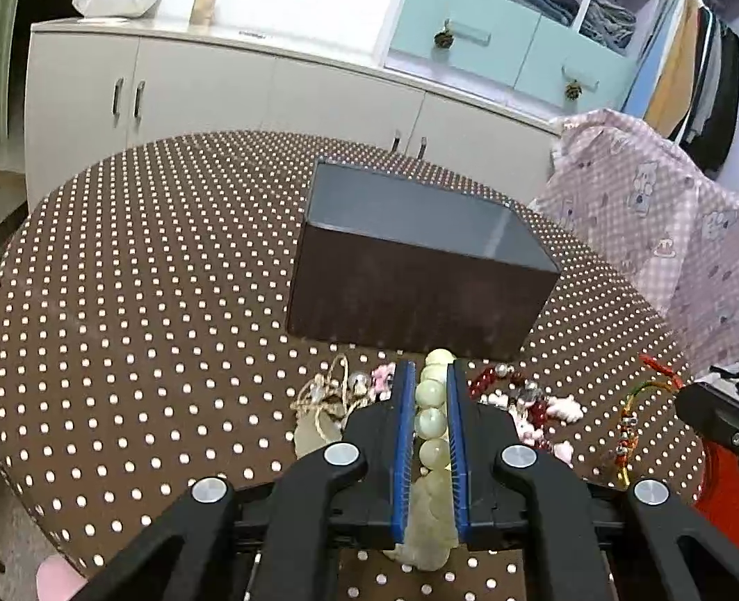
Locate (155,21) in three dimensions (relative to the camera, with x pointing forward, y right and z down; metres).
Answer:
(1.034, -0.726, -0.855)

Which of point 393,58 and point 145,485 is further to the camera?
point 393,58

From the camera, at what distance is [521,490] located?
0.220 feet

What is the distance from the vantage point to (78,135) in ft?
3.04

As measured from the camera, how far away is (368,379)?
0.20m

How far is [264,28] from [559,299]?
4.408 feet

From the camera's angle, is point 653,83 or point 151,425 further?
point 653,83

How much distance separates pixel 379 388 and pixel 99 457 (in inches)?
5.13

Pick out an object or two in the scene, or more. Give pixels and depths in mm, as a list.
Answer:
- dotted desk (150, 289): 225 mm
- dark box (421, 282): 215 mm

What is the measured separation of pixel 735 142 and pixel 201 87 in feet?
5.56

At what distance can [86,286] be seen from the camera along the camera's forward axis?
21.0 cm

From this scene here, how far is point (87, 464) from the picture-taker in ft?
0.44

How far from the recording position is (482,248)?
0.22m

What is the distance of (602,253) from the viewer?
0.94 metres

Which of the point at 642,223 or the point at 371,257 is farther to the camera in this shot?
the point at 642,223

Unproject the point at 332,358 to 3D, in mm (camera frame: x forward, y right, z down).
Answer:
(225, -20, 30)

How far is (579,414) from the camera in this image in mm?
222

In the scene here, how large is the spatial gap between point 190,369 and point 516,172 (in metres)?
1.09
